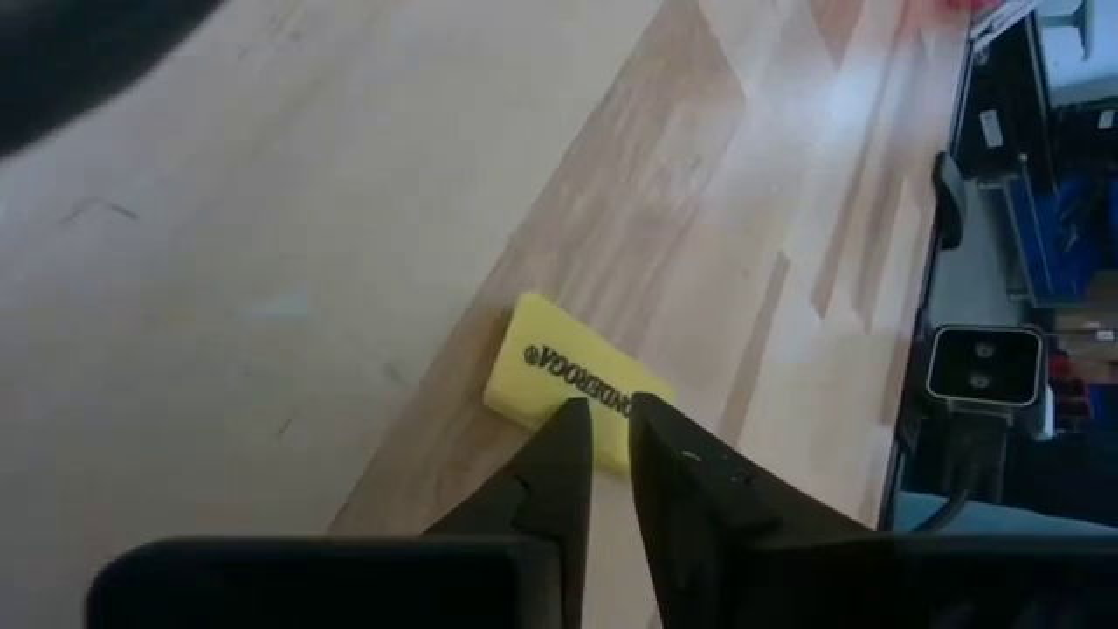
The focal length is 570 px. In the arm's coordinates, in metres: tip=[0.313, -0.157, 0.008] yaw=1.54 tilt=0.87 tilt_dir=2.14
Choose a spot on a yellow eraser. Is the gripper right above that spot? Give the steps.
Yellow eraser: at (561, 364)
Where the gripper would land: (551, 414)
Offset right in the image ≈ -0.003 m
Offset up in the image ≈ 0.011 m
Image right, in the arm's axes = (cos(yaw), sin(yaw)) = (cos(1.54), sin(1.54)) = (0.031, 1.000)
Image up, in the arm's axes = (-sin(yaw), cos(yaw)) = (-1.000, 0.031)
Move = offset right × image right + offset up × image up = -0.003 × (0.031, 1.000) + 0.011 × (-1.000, 0.031) = (-0.011, -0.003) m
New position = tip + move = (0.313, -0.157) + (-0.011, -0.003) = (0.302, -0.160) m
Distance to move = √((-0.011)² + (-0.003)²) = 0.011 m
Lined up (within 0.02 m)? 0.011 < 0.02, so yes
